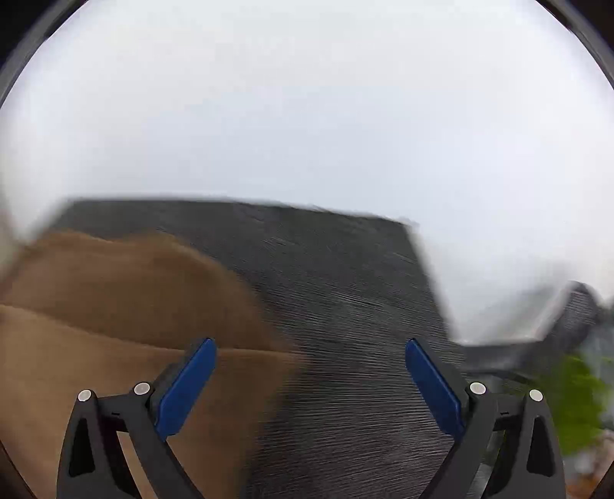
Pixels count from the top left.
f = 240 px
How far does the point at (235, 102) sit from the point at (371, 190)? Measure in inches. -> Best guess: 9.5 in.
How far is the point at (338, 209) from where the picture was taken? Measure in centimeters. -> Roughly 37.4 cm from the viewpoint.
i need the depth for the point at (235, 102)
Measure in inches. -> 10.0 in or so.
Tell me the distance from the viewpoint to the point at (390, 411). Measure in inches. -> It's about 6.5 in away.
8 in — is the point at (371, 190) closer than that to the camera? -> no
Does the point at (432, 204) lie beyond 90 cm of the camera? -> no
